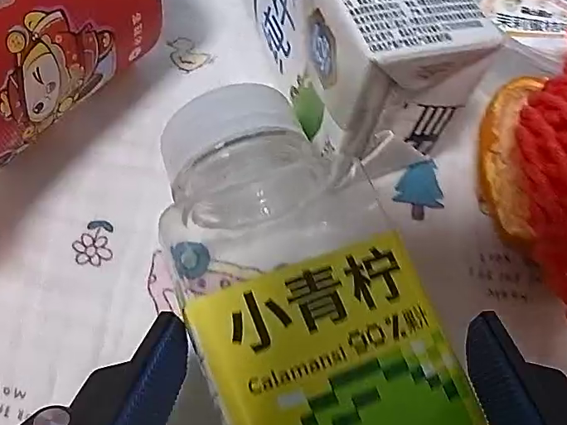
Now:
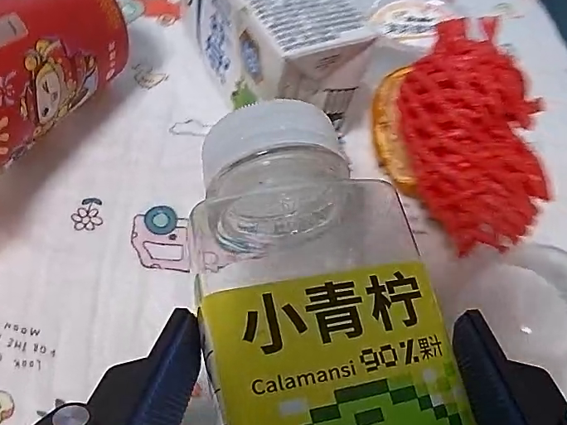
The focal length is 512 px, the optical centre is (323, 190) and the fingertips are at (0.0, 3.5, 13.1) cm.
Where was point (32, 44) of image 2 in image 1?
[20, 17]
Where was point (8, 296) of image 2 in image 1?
out of view
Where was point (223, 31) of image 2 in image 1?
[285, 6]
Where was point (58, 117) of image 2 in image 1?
[59, 112]
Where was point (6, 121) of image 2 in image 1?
out of view
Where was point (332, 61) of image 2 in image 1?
[439, 70]
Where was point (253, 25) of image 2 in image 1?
[328, 4]
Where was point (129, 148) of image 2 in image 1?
[155, 155]
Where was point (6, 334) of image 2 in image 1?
out of view
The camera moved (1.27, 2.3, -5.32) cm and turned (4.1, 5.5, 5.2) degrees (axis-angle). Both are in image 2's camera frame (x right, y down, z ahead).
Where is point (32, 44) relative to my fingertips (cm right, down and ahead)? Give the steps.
Same point in image 1: (20, 17)
Lens distortion: significant, but it mostly cancels in the depth
Corrected for the turn = (20, 17) rotated by (-4.1, -5.5, -5.2) degrees = (-57, 78)
Parallax in x = -57 − 32 = -89 px
Pixels from centre = -57 − 323 = -380 px
Depth = (focal length × move right − pixels from centre × move ahead) / parallax = (512 × 1.27 − (-380) × (-5.32)) / (-89) = (650.24 − 2021.6) / (-89) = -1371.36 / (-89) = 15.4 cm
Right of the camera ≈ -10.3 cm
Down from the camera ≈ -5.1 cm
From the fingertips = (right, down, depth) − fingertips = (-10.3, -5.1, 15.4) − (0.0, 3.5, 13.1) = (-10.3, -8.6, 2.3) cm
Between the fingers? no
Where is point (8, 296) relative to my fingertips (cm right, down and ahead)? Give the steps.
Same point in image 1: out of view, so can't triangulate
Depth by eye ≈ 16.5 cm
Right of the camera ≈ -12.0 cm
Down from the camera ≈ 4.0 cm
From the fingertips = (right, down, depth) − fingertips = (-12.0, 4.0, 16.5) − (0.0, 3.5, 13.1) = (-12.0, 0.5, 3.4) cm
Between the fingers? no
